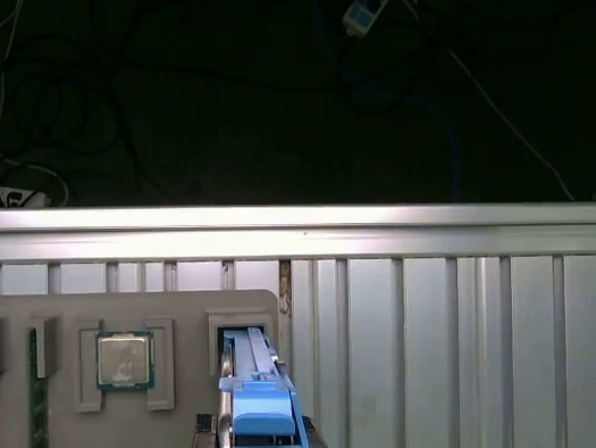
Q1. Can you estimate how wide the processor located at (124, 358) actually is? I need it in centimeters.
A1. 3.5cm

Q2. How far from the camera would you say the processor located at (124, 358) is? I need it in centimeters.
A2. 28.8cm

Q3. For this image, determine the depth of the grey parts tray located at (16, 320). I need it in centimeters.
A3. 29.6cm

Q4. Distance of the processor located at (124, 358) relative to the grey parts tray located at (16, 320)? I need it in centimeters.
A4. 7.8cm

